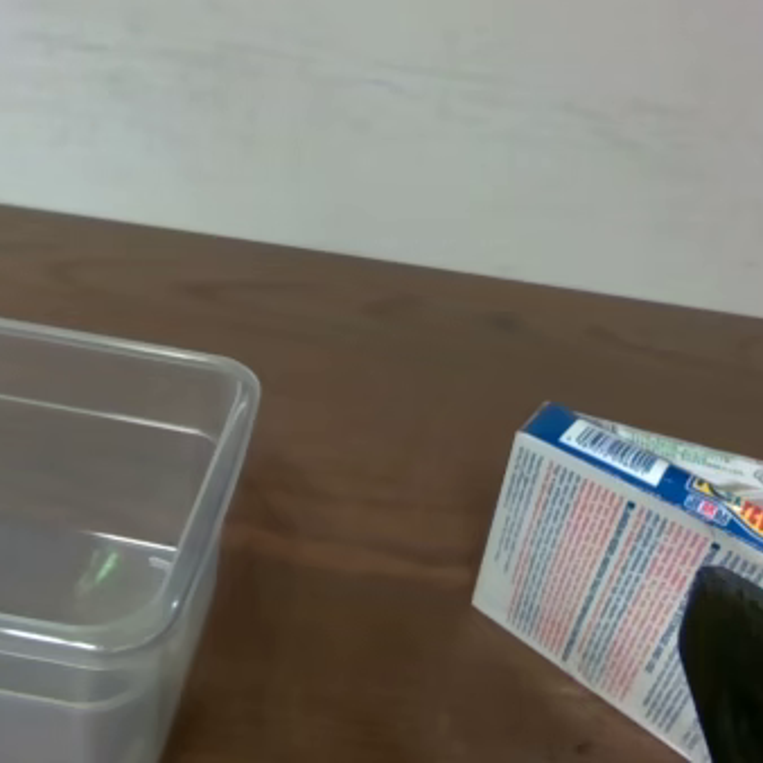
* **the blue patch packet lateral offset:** 98 mm right
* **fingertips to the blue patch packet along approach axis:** 131 mm
